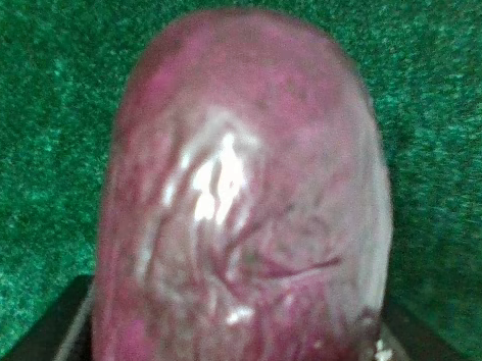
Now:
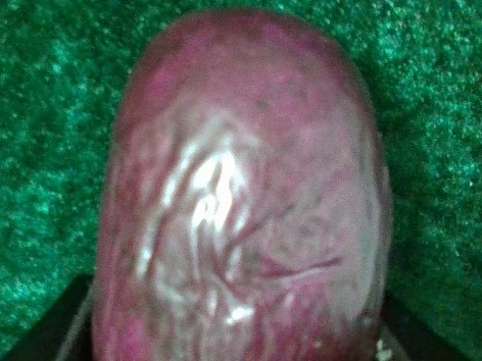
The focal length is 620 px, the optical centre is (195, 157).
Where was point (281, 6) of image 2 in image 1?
hidden
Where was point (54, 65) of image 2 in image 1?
[55, 74]
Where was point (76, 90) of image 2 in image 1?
[66, 85]
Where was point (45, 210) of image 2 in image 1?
[49, 150]
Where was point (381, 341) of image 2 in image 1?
moved
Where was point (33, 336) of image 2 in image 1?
on the gripper
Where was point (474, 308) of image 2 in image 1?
on the gripper
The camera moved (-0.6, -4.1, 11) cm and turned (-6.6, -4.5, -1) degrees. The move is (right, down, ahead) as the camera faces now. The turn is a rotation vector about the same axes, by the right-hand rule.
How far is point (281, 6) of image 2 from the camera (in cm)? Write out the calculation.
Same point in image 1: hidden, so can't triangulate
Estimated depth ≈ 12.3 cm
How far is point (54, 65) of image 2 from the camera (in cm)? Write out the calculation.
Same point in image 1: (55, 74)
Lens distortion: small
Corrected for the turn = (55, 74) rotated by (6.6, 4.5, 1) degrees = (105, 0)
Disparity in y = 0 − 65 = -65 px
Pixels from centre = 0 − 157 = -157 px
Depth = (focal length × move down − pixels from centre × move ahead) ÷ disparity = (620 × (-4.1) − (-157) × 11) ÷ (-65) = (-2542 − (-1727)) ÷ (-65) = -815 ÷ (-65) = 12.5 cm
